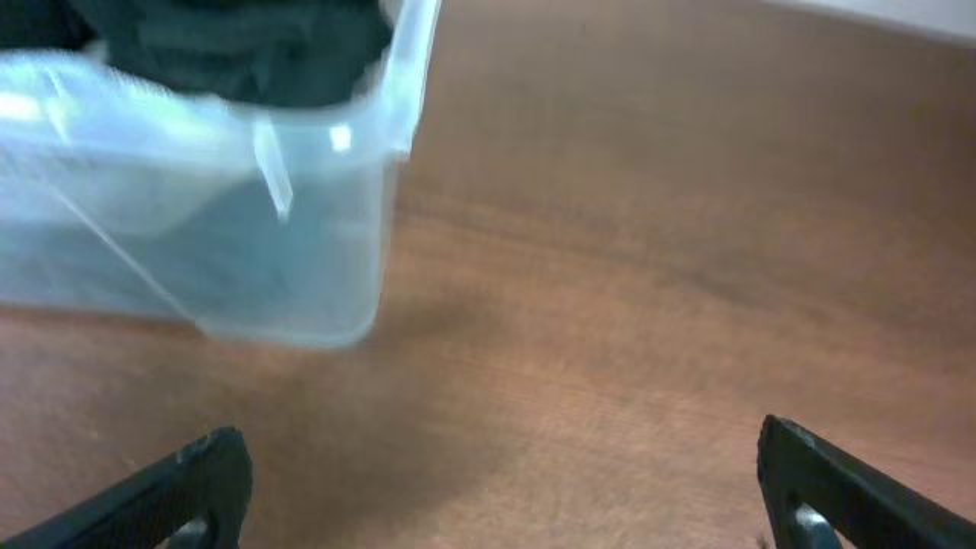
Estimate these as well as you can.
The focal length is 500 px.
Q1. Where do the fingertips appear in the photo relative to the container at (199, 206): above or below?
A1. Below.

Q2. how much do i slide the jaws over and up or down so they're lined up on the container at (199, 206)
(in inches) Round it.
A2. 3 in left, 1 in up.

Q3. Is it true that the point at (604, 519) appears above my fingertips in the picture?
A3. No.

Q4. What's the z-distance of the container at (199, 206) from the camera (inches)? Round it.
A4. About 6 in.

